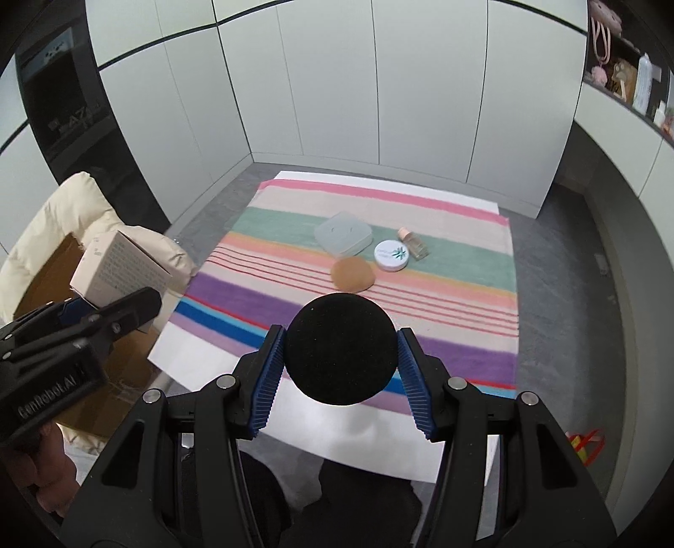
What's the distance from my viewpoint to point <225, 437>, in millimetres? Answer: Roughly 50 millimetres
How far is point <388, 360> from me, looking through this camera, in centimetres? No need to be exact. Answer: Roughly 10 centimetres
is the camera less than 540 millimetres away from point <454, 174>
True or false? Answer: False
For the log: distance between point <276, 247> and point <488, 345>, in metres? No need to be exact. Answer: Roughly 0.39 metres
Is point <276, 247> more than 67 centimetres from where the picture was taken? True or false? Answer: False
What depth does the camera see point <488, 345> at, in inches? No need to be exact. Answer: Roughly 12 inches
